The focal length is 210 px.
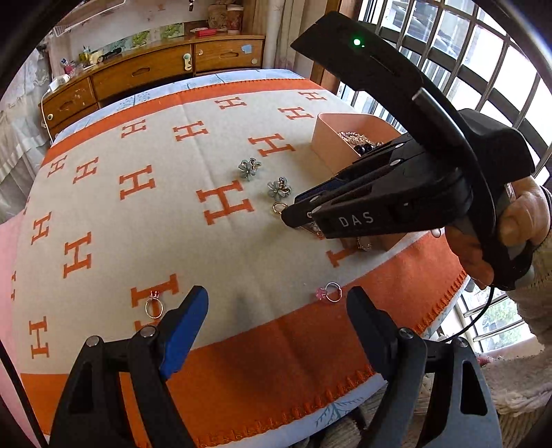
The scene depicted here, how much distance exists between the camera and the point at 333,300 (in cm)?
16.0

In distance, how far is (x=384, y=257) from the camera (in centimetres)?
18.6

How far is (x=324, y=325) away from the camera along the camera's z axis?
0.149m

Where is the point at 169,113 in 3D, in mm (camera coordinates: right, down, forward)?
(-179, -204, 286)

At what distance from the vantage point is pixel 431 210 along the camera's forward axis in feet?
0.209

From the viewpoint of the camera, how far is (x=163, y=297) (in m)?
0.145

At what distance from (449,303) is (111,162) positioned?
0.449 m

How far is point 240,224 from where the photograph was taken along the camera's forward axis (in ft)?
0.617

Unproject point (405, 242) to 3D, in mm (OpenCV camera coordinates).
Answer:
(142, 10, 199)

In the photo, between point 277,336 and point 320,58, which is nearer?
point 320,58

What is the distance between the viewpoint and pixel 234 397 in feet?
0.374

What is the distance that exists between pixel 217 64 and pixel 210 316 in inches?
41.89

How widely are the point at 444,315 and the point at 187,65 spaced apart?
1.149 m

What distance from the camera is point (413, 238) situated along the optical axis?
0.669 feet

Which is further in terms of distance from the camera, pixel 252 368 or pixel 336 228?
pixel 252 368

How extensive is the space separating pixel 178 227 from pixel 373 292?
18.3 cm

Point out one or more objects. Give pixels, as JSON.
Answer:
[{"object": "wooden dresser", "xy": [144, 69]}, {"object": "pink-stone ring", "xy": [329, 292]}, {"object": "silver ring", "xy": [153, 306]}]
